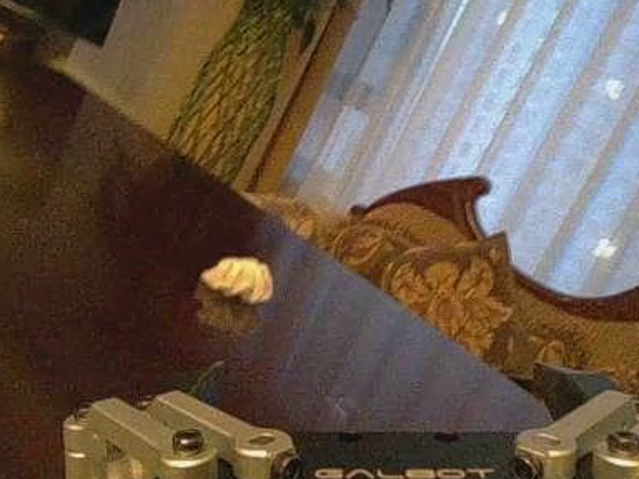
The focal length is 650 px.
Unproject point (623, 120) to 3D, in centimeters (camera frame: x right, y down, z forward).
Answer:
(105.2, -41.2, 218.5)

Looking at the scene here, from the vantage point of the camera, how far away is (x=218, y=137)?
2.330m

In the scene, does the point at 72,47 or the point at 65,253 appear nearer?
the point at 65,253

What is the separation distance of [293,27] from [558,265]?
4.144ft

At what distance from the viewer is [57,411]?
0.861 feet

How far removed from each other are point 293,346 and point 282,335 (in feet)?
0.045

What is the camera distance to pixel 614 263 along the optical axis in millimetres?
2185

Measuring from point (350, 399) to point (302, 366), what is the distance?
0.037 m

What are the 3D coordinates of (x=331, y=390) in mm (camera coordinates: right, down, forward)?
(8, 89, 386)

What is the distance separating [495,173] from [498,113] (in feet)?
0.764

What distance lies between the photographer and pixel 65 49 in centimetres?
262.3

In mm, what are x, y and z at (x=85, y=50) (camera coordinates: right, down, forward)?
(-949, -769, 2667)

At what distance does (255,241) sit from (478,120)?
2.065 m

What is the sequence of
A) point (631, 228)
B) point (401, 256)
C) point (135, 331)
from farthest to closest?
point (631, 228), point (401, 256), point (135, 331)

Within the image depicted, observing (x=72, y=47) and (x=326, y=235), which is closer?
(x=326, y=235)

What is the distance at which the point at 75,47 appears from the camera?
263.2 cm

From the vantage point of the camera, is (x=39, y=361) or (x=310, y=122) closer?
(x=39, y=361)

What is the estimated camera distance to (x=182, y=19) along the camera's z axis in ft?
9.495

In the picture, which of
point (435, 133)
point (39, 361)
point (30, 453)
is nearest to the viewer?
point (30, 453)

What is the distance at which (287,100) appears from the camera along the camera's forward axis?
112.81 inches

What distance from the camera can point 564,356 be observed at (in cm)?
148.9

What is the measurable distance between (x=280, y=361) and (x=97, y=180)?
274 millimetres

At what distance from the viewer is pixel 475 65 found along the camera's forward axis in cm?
251.8
